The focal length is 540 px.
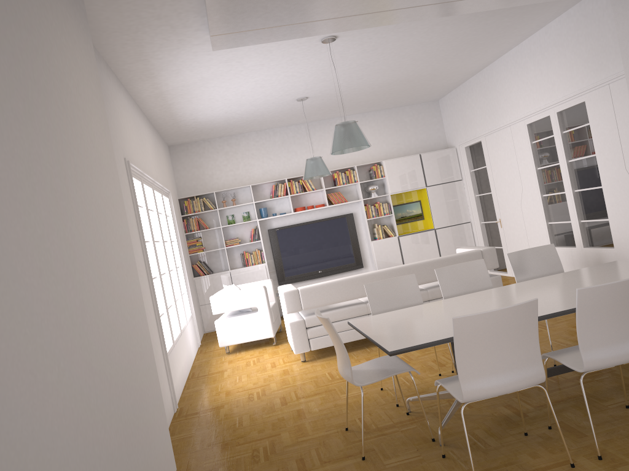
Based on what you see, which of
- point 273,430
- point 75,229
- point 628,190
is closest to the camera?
point 75,229

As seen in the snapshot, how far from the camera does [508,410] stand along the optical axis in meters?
3.77

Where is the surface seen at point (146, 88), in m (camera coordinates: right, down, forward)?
(-1.98, -1.61, 6.42)

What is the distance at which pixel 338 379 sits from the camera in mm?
5305

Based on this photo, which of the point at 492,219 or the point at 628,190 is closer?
the point at 628,190

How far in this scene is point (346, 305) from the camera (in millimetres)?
6402

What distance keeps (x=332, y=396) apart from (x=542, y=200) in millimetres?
4880

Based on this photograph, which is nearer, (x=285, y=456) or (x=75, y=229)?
(x=75, y=229)

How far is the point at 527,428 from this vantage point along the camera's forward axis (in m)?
3.44

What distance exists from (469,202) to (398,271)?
14.9 ft

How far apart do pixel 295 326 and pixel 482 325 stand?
3.63 m

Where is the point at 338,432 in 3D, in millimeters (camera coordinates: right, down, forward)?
(173, 1528, 3984)

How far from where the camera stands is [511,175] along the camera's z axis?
8694mm

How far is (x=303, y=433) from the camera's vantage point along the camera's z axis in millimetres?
4096

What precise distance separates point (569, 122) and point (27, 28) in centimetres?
656

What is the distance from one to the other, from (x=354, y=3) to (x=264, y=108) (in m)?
4.15

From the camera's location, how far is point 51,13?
2947 millimetres

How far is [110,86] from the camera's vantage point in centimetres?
535

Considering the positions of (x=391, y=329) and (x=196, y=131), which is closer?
(x=391, y=329)

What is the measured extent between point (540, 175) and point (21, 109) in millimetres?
7339

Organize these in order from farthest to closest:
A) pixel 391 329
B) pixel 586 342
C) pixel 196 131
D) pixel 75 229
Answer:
pixel 196 131, pixel 391 329, pixel 586 342, pixel 75 229

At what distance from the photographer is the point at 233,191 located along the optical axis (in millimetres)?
10212

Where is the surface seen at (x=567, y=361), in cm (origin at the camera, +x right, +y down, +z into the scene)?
(146, 80, 315)
